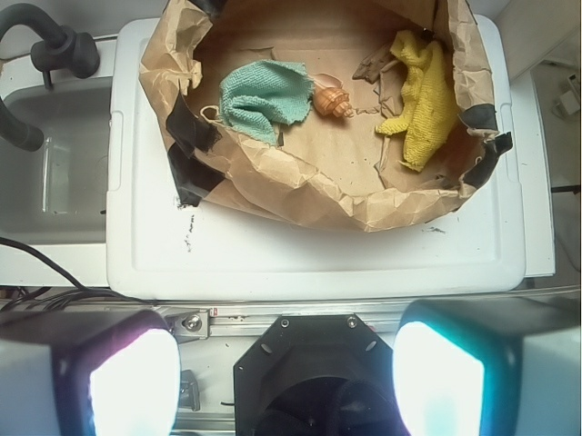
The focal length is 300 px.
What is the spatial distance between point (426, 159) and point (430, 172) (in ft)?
0.05

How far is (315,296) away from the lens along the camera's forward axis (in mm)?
310

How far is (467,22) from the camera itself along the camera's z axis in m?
0.21

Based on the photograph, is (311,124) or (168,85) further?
(311,124)

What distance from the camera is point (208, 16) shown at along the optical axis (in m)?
0.22

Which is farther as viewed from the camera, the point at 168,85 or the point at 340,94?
the point at 340,94

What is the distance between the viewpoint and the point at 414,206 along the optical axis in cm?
20.6

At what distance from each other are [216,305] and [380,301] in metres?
0.17

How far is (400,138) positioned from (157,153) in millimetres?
255

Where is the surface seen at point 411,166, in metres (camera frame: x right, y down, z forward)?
(0.128, -0.053, 0.280)

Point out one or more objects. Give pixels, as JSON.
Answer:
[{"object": "teal cloth", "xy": [264, 99]}]

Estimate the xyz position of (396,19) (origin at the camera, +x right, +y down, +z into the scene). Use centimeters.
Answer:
(12.3, -20.9, 29.4)

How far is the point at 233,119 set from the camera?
273 mm

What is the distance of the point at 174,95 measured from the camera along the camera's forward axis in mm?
200

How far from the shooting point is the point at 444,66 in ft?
0.85

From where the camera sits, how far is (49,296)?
1.173 feet

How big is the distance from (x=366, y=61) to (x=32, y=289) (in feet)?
1.58
